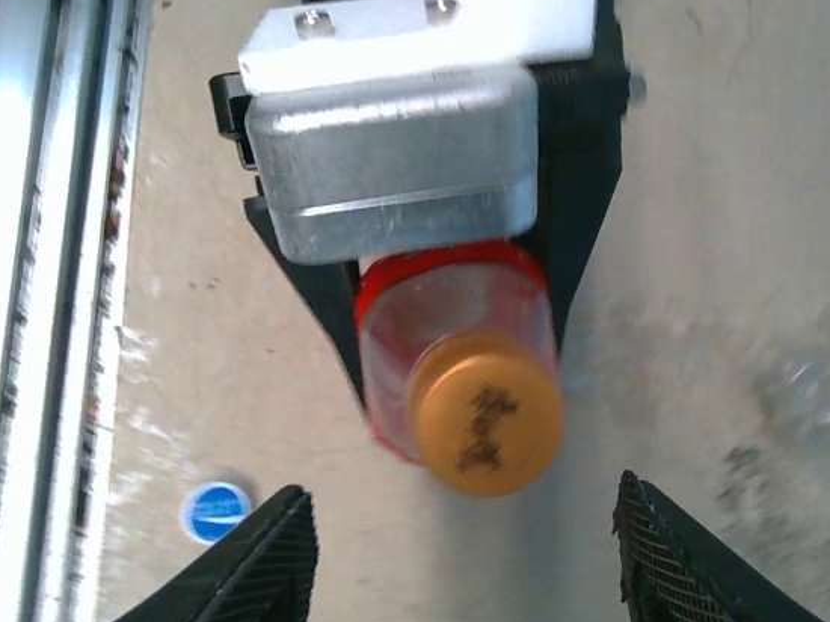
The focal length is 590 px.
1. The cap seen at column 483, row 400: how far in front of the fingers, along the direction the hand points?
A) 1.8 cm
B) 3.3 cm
A)
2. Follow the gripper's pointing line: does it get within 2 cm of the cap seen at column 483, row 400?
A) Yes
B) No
A)
